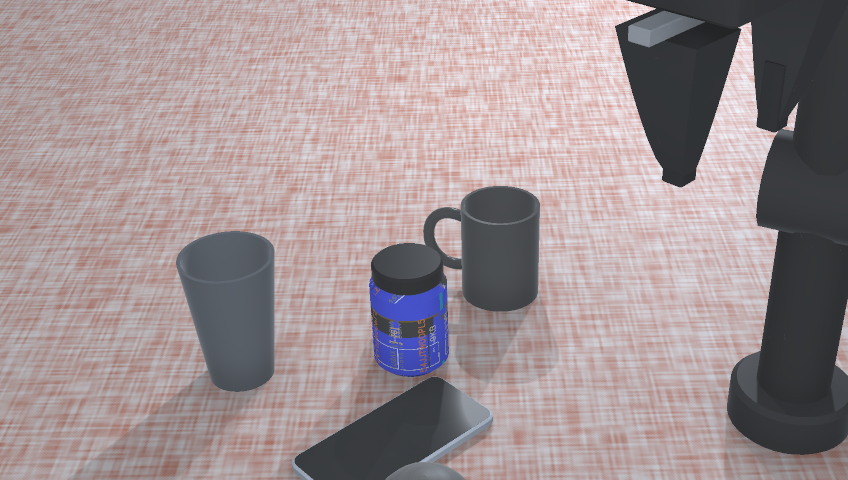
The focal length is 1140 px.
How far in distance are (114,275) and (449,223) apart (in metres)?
0.320

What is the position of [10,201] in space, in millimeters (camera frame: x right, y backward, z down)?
(-429, -1183, -40)

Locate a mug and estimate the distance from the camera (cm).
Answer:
(494, 247), 95.1 cm

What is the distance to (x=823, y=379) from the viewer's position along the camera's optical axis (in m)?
0.807

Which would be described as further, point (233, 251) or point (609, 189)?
point (609, 189)

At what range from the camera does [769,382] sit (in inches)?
32.30

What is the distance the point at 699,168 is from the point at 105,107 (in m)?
0.702

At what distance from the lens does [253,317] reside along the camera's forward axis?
0.866m

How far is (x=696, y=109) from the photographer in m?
0.403

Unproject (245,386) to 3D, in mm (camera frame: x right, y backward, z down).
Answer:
(-141, -901, 116)

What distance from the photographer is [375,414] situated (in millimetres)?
861

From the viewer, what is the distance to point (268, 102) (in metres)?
1.373

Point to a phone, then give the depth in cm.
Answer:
(397, 434), 84.1 cm

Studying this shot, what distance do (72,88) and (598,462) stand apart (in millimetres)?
901

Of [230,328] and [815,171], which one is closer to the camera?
[815,171]

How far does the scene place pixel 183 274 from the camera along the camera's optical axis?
84.8 cm

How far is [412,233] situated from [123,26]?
2.358ft

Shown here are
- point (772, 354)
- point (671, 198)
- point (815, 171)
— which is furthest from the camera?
point (671, 198)

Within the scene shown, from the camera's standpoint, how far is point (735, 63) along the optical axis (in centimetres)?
142.5
